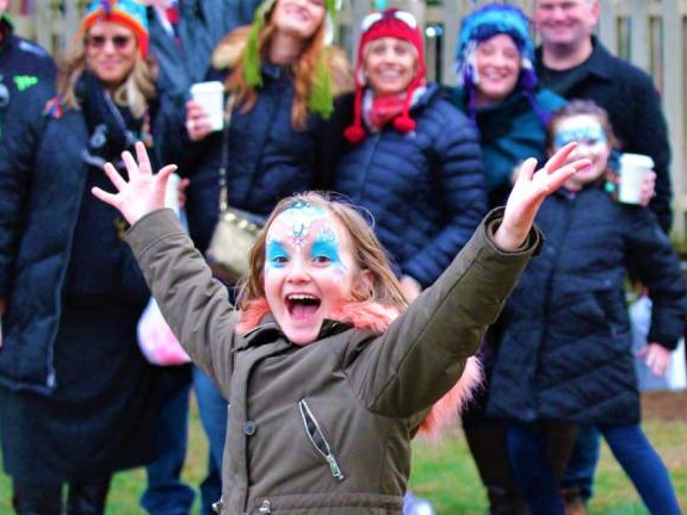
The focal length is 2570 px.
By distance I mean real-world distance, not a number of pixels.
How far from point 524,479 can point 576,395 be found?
1.80ft

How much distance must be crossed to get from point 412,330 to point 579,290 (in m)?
3.47

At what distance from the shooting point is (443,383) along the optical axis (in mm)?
5195

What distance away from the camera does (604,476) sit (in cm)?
1118

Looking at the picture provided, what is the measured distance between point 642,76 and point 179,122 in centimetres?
166

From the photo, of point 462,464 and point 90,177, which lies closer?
point 90,177

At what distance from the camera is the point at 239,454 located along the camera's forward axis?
5.58 metres

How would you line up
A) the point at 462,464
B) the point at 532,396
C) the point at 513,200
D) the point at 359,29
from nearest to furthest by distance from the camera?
1. the point at 513,200
2. the point at 532,396
3. the point at 462,464
4. the point at 359,29

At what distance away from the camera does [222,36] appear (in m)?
9.89

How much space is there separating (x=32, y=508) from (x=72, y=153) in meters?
1.27

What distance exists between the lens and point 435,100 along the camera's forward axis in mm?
8812

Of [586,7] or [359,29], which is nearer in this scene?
[586,7]

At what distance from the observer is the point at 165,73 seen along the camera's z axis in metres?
9.32

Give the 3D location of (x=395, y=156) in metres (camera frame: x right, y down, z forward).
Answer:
(0.17, -0.34, 8.62)

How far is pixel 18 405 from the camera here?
8996 mm

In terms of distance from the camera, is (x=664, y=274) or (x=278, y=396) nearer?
(x=278, y=396)

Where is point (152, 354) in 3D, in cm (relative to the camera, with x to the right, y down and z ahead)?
(-67, 34, 899)

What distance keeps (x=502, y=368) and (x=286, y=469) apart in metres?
3.37

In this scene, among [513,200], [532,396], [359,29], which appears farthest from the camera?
[359,29]

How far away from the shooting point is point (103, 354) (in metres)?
9.10

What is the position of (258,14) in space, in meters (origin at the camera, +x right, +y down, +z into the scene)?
(-0.30, -0.85, 8.98)

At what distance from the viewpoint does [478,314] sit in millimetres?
4927

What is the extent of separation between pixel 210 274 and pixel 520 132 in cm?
289
